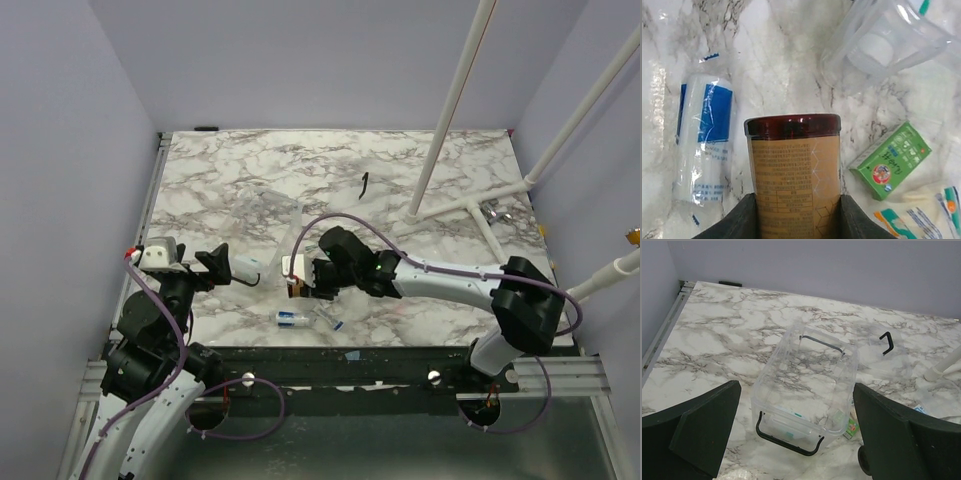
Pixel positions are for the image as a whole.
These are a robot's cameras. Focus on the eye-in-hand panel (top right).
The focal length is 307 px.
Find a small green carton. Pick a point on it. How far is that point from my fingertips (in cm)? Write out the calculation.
Where the fingertips would meet: pixel (801, 201), depth: about 14.9 cm
Small green carton: pixel (890, 159), depth: about 23.3 cm
Forward = object depth - fingertip depth = 23.3 - 14.9 = 8.4 cm
Right of the fingertips: about 6.4 cm
Down from the fingertips: about -2.1 cm
Straight-line distance = sqrt(forward^2 + right^2 + down^2) = sqrt(8.4^2 + 6.4^2 + (-2.1)^2) = 10.8 cm
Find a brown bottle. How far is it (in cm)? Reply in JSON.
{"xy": [796, 159], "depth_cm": 12.6}
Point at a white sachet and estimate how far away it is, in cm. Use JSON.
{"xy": [925, 222], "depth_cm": 22.1}
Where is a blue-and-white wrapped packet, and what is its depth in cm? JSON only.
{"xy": [703, 140], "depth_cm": 19.2}
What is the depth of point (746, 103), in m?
0.23
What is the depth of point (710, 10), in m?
0.22
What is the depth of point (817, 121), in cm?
12.7
